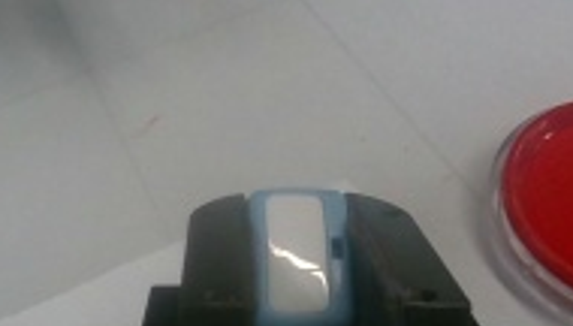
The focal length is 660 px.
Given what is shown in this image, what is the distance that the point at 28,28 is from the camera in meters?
0.275

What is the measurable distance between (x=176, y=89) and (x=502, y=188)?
12.1 cm

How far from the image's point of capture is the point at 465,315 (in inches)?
2.98

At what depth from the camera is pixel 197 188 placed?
0.707 ft

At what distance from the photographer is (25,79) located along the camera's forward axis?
10.02 inches

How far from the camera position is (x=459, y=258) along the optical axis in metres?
0.194

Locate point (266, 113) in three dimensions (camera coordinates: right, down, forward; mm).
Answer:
(-7, -17, 237)

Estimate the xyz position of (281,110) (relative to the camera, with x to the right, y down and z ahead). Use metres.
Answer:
(-0.002, -0.018, 0.237)

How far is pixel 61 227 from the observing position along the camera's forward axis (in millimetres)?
207

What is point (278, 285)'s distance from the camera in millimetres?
90

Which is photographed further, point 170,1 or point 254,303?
point 170,1

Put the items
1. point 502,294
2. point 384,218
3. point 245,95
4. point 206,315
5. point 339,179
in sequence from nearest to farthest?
point 206,315 < point 384,218 < point 502,294 < point 339,179 < point 245,95

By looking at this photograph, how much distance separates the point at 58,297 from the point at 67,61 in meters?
0.108

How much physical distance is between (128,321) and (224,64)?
11.1cm

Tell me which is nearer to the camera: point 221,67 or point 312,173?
point 312,173

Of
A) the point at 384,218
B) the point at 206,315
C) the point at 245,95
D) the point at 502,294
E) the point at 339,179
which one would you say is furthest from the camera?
the point at 245,95

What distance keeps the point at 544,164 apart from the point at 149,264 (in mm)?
121

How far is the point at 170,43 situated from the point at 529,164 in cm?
14.3

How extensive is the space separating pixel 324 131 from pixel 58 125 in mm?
97

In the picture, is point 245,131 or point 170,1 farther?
point 170,1

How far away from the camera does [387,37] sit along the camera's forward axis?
0.852 feet

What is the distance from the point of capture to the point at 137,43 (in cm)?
26.5

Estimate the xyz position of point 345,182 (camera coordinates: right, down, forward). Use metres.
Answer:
(0.019, 0.007, 0.215)
